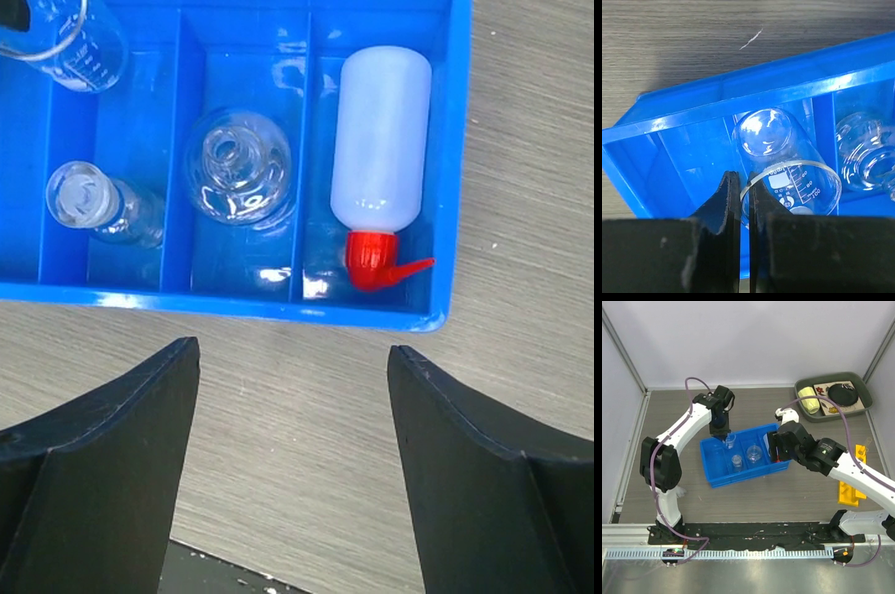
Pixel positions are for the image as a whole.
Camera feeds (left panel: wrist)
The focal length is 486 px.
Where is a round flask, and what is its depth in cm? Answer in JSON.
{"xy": [235, 167], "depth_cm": 29.3}
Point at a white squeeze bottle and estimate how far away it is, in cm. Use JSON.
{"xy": [381, 123], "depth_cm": 29.7}
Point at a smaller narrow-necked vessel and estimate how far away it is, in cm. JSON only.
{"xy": [94, 204], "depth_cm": 27.4}
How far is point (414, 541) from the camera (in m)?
0.36
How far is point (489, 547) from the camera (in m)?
0.07
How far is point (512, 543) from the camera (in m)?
0.06
